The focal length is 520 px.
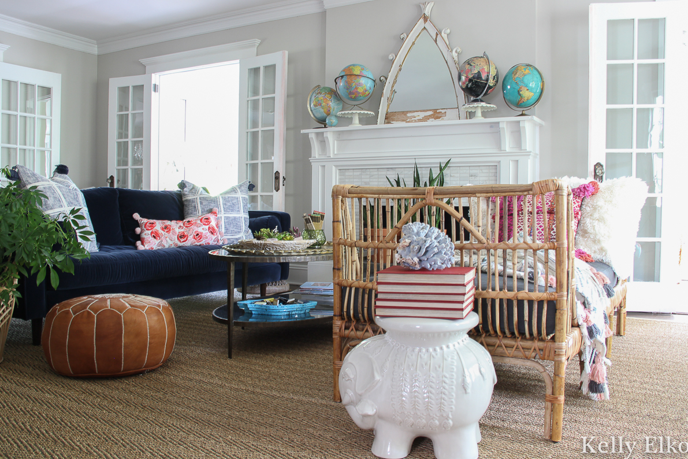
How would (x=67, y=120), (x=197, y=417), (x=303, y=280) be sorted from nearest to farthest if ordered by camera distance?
(x=197, y=417) < (x=303, y=280) < (x=67, y=120)

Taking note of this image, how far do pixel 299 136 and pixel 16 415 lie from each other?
12.0 feet

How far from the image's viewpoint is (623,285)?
2.54m

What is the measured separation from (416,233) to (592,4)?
3.08m

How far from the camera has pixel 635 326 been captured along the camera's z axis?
3070 mm

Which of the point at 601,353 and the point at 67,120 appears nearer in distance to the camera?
the point at 601,353

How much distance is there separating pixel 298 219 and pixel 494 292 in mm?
3608

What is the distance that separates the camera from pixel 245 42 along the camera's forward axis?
5.12 meters

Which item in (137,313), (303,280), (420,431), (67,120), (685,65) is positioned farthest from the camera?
(67,120)

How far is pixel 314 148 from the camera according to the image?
4566mm

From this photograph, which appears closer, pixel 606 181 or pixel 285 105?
pixel 606 181

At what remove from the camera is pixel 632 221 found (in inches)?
99.8

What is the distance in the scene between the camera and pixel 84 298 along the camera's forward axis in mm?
2079

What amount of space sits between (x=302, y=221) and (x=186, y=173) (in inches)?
104

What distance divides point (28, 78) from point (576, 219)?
5.42 m

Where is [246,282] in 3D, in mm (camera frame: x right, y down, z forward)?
(-548, 302, 2940)

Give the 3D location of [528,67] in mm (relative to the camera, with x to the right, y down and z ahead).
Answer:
(1309, -1148, 3684)

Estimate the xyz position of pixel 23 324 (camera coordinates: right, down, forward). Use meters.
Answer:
(-1.78, 0.53, 2.90)

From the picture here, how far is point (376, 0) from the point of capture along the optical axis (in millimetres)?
4424

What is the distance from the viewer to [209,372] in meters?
2.11

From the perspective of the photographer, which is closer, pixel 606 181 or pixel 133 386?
pixel 133 386

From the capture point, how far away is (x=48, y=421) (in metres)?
1.59

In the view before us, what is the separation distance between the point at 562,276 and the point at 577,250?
1052mm
